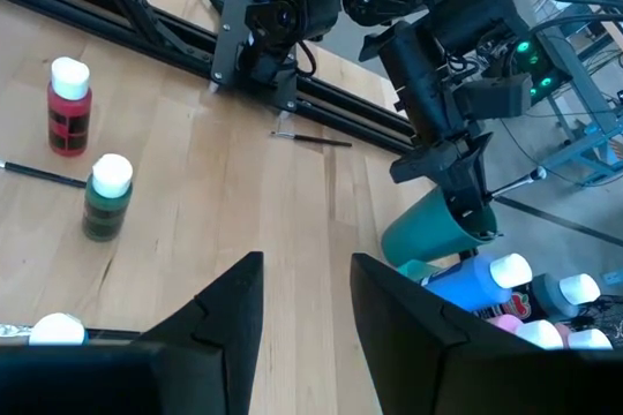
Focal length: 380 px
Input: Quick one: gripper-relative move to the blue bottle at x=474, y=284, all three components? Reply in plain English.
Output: The end effector reaches the blue bottle at x=474, y=284 with its fingertips after moving 17.5 centimeters right, 13.7 centimeters down and 20.6 centimeters forward.
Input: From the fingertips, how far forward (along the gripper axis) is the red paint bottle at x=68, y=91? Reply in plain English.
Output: Moving straight along its axis, the tool tip reaches the level of the red paint bottle at x=68, y=91 after 21.8 centimeters.
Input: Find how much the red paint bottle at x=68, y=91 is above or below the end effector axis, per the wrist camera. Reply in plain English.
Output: According to the wrist camera, the red paint bottle at x=68, y=91 sits relative to the claw's center line at 3.6 centimeters up.
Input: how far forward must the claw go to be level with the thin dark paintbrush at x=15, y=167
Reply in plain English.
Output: Moving straight along its axis, the tool tip reaches the level of the thin dark paintbrush at x=15, y=167 after 22.9 centimeters.
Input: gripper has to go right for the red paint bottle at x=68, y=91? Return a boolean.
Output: False
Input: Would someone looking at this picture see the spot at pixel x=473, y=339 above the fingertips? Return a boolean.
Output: False.
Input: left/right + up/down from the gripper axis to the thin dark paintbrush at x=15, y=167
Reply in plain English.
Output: To line the gripper up with the thin dark paintbrush at x=15, y=167 in its own frame, it should move 24.6 centimeters left and 3.0 centimeters down.
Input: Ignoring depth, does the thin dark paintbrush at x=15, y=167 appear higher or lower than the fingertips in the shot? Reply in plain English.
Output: The thin dark paintbrush at x=15, y=167 is higher in the shot.
